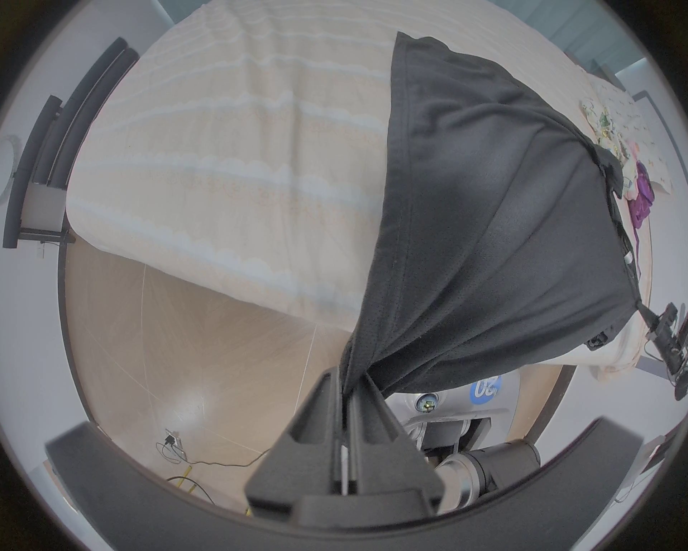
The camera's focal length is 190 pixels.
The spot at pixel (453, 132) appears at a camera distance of 121 millimeters.
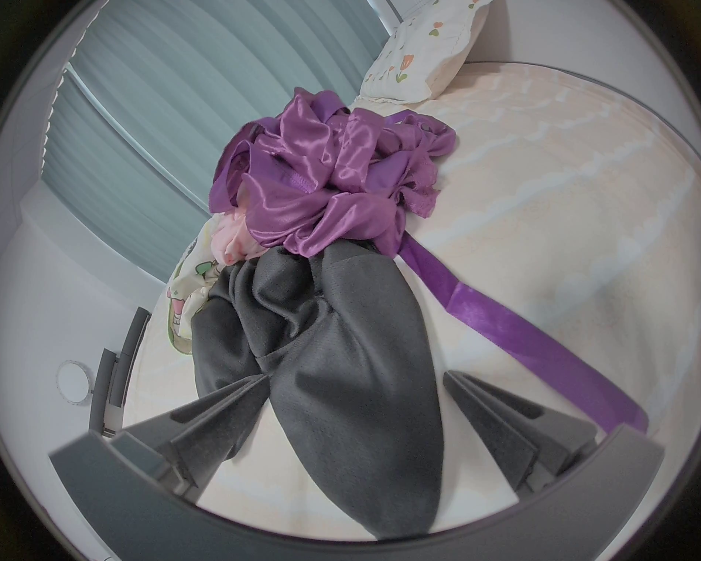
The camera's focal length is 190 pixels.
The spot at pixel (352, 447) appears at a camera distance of 71 millimeters.
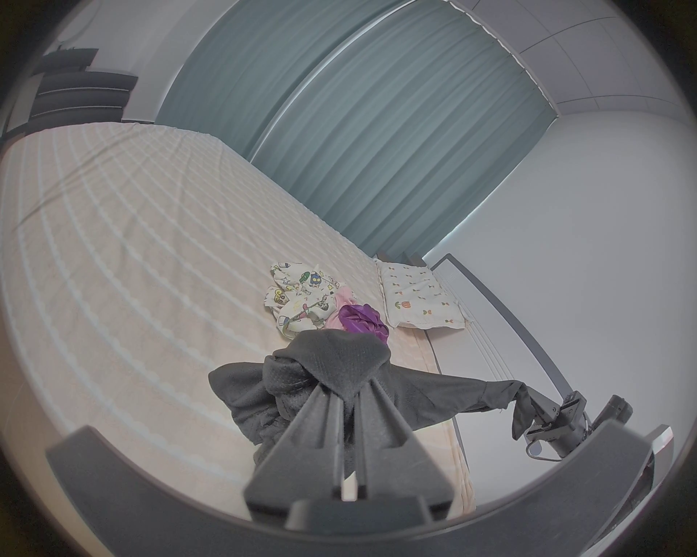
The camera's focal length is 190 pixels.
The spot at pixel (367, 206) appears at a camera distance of 1555 millimeters.
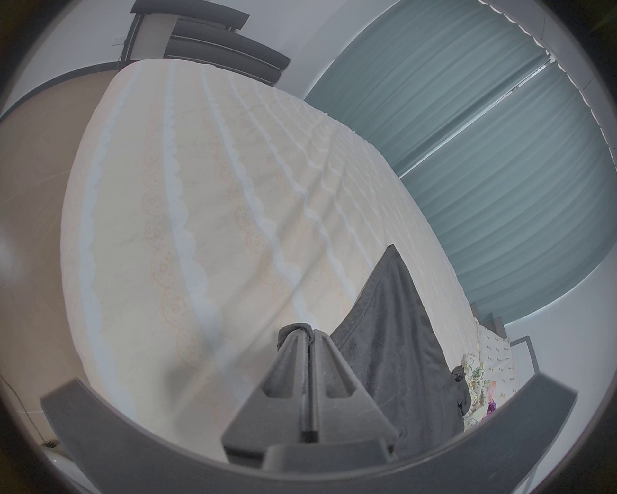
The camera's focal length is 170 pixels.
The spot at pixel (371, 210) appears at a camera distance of 366 millimeters.
